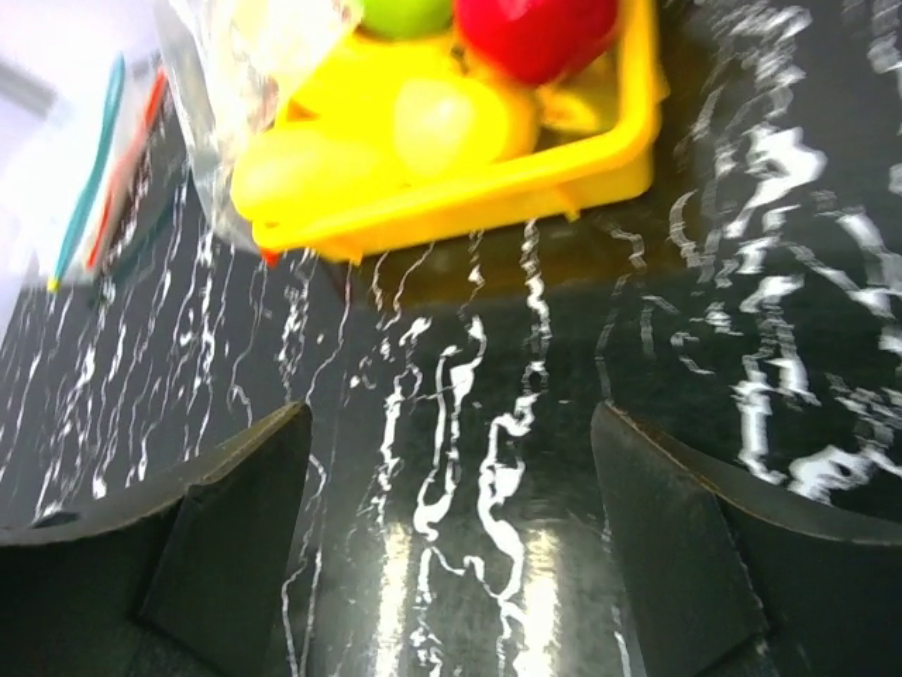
L/R of the apple at [537, 41] w.r.t. gripper: right
remaining TCP advance to the apple at [537, 41] (m): 0.160
